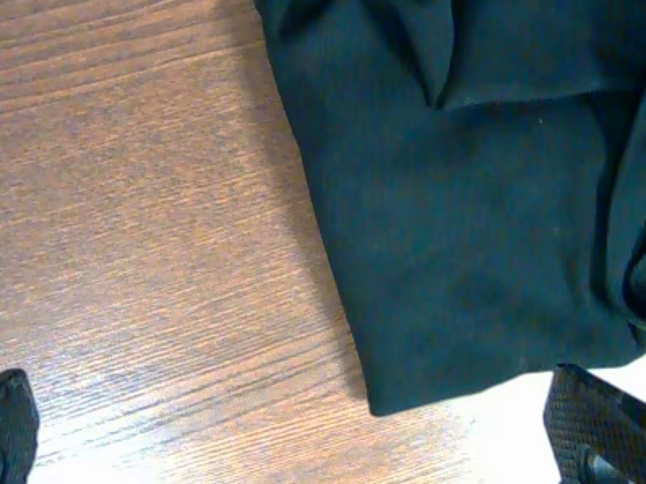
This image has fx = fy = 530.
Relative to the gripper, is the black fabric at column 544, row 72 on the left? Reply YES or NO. NO
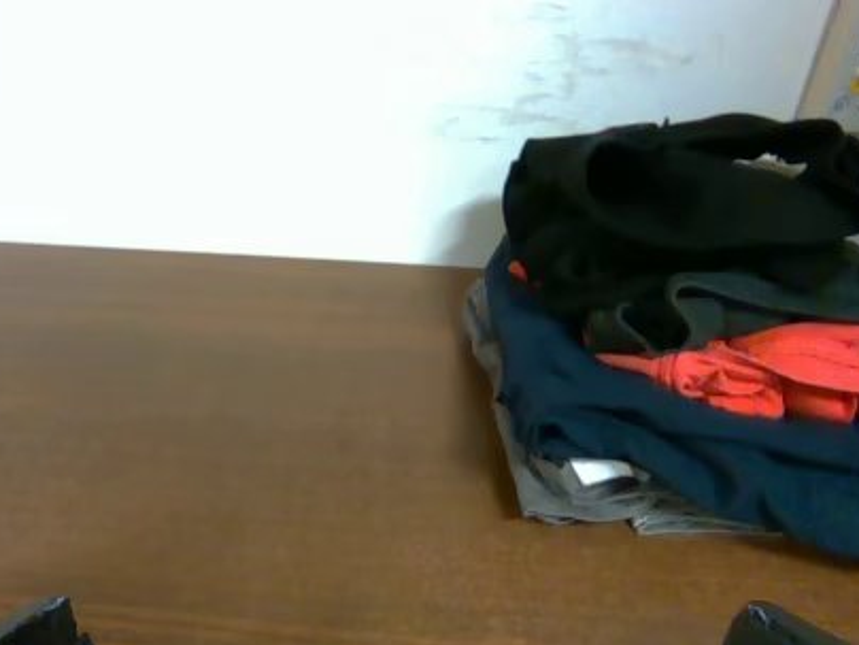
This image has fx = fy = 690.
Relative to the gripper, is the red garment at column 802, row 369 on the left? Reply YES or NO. NO
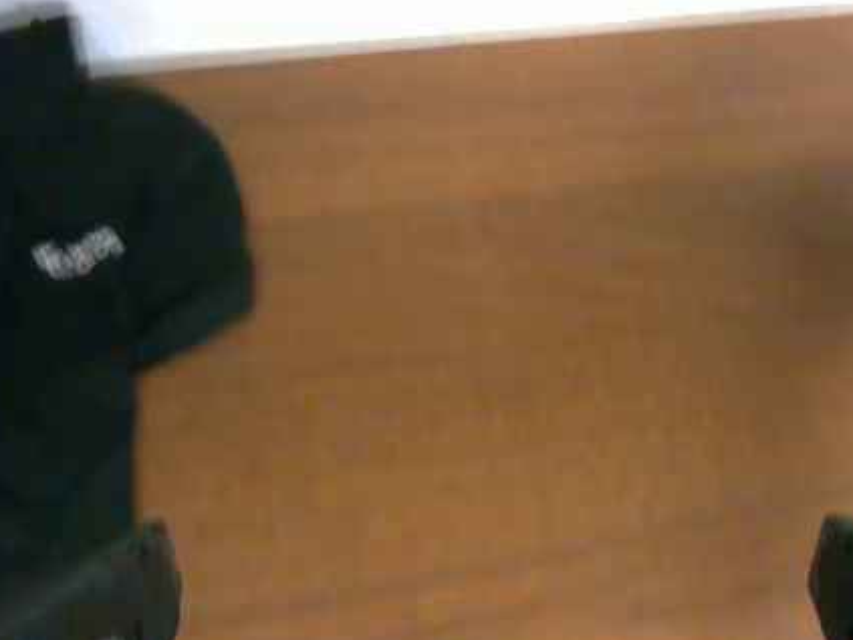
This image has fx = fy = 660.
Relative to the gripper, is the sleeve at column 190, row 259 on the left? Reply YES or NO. YES
